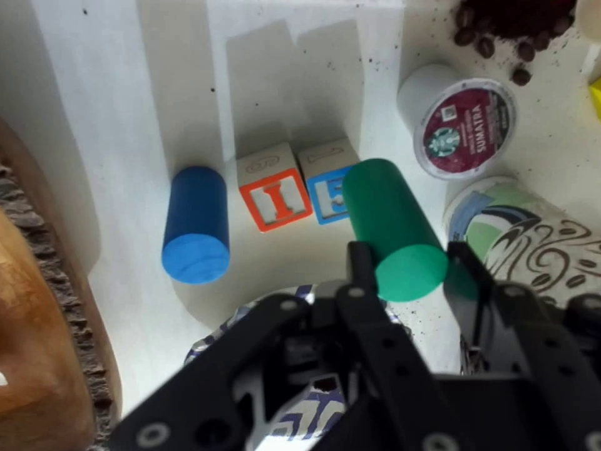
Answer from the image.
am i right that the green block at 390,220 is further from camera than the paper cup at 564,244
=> No.
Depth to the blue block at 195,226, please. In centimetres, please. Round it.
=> Approximately 20 cm.
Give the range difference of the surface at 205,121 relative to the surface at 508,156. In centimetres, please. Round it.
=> Approximately -4 cm.
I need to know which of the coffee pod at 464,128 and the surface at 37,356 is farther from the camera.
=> The surface at 37,356.
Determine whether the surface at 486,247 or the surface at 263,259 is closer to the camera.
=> The surface at 486,247.
